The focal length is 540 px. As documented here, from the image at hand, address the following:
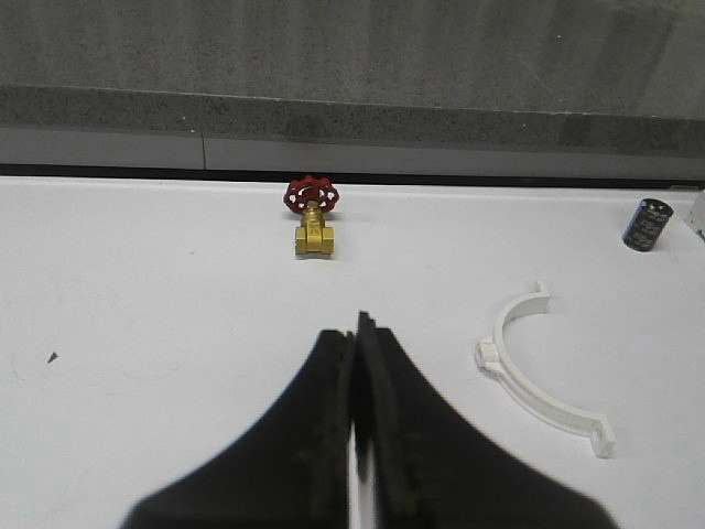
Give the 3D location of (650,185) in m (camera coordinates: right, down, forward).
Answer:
(0.354, -0.065, 0.649)

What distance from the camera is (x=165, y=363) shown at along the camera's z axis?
387mm

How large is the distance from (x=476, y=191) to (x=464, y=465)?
21.97 inches

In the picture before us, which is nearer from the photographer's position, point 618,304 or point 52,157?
point 618,304

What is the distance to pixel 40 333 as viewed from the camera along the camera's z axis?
396 millimetres

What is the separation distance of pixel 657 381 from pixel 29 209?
555 mm

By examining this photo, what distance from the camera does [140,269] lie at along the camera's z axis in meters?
0.457

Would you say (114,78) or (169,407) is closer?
(169,407)

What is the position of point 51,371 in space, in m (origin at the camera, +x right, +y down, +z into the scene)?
(-0.206, 0.090, 0.371)

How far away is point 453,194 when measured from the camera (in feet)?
1.953

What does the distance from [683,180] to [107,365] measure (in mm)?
650

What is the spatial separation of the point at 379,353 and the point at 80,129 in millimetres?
507

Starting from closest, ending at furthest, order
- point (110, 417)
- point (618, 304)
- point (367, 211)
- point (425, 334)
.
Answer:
1. point (110, 417)
2. point (425, 334)
3. point (618, 304)
4. point (367, 211)

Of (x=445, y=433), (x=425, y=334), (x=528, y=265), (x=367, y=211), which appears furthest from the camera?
(x=367, y=211)

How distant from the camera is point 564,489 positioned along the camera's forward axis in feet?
0.207

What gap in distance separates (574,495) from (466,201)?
0.540 meters

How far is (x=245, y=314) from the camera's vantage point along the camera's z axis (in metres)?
0.430

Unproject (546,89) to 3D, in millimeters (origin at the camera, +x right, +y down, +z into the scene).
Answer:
(214, -166, 602)

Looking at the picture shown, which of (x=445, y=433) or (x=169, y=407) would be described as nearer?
(x=445, y=433)

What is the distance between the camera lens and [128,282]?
17.50 inches

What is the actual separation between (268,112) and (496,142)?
237 millimetres

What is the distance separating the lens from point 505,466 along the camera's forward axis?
6.9cm

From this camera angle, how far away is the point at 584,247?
54.3 centimetres
